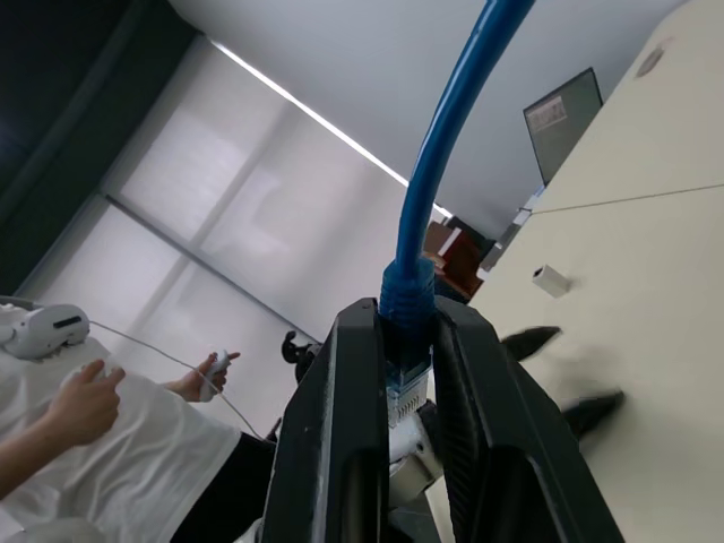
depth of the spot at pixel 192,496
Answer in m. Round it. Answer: Somewhere near 0.86 metres.
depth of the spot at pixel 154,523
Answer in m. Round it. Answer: Somewhere near 0.82 metres.
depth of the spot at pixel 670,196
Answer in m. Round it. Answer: Somewhere near 0.41 metres.
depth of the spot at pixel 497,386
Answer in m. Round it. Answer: Somewhere near 0.07 metres.
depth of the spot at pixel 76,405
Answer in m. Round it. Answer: Somewhere near 0.70 metres.
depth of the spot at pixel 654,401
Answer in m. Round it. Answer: Somewhere near 0.29 metres.
